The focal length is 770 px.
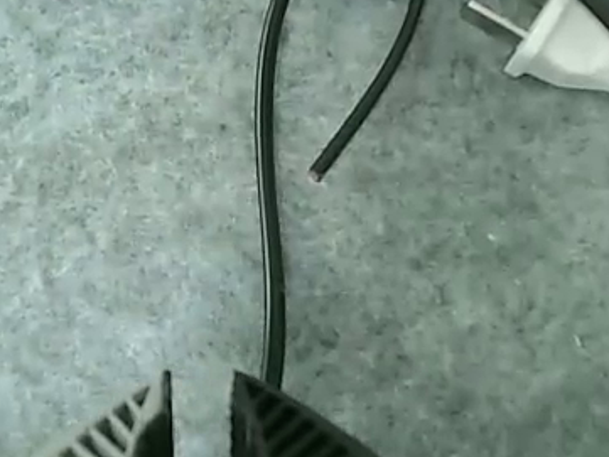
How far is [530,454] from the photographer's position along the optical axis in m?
0.152

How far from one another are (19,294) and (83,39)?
6.1cm

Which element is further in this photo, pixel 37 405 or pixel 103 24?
pixel 103 24

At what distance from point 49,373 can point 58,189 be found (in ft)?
0.134

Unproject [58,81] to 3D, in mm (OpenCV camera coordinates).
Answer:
(-57, -34, 175)

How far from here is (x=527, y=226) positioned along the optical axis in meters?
0.163

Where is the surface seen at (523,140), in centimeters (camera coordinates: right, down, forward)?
(4.6, -1.8, 16.7)

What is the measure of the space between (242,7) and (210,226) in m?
0.052

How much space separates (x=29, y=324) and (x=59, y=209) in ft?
0.086

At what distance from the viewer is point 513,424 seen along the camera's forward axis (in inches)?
6.03

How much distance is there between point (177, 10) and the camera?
0.585 feet

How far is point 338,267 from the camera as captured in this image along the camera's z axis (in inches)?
6.35

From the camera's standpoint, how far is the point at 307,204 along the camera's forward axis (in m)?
0.165

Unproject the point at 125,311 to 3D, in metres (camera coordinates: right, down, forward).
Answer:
(-0.038, 0.018, 0.160)

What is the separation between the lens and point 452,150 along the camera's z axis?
0.167m

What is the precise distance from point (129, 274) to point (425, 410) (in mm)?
68

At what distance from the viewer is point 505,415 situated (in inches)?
6.04

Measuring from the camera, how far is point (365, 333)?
15.8 cm

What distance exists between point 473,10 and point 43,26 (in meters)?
0.098
